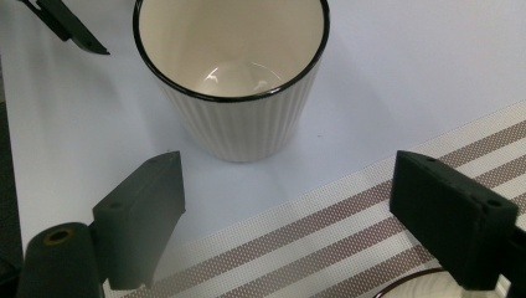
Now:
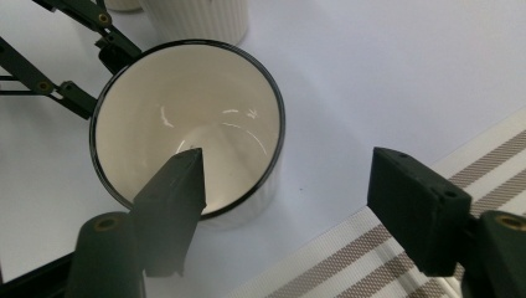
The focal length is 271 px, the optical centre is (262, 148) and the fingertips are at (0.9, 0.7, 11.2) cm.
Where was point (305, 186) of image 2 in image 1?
[324, 134]
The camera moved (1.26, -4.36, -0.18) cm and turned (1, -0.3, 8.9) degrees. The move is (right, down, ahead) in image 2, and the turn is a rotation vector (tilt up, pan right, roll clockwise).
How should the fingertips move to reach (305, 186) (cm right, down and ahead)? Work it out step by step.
Match in image 1: (324, 134)
Lens distortion: small
With the camera's turn undone = (324, 134) rotated by (-1, 0.3, -8.9) degrees = (323, 129)
Shift in y = 129 - 186 = -57 px
Pixels from centre = 129 - 148 = -19 px
Depth = (focal length * move down - pixels from centre * move ahead) / shift = (271 * (-4.36) - (-19) * (-0.18)) / (-57) = (-1181.56 - 3.42) / (-57) = -1184.98 / (-57) = 20.8 cm
Right of the camera = (x - centre x) * depth / focal length = (305 - 262) * 20.8 / 271 = 3.3 cm
Down from the camera = (y - centre y) * depth / focal length = (186 - 148) * 20.8 / 271 = 2.9 cm
From the fingertips = (right, down, depth) - fingertips = (3.3, 2.9, 20.8) - (0.9, 0.7, 11.2) = (2.4, 2.2, 9.6) cm
Between the fingers? no
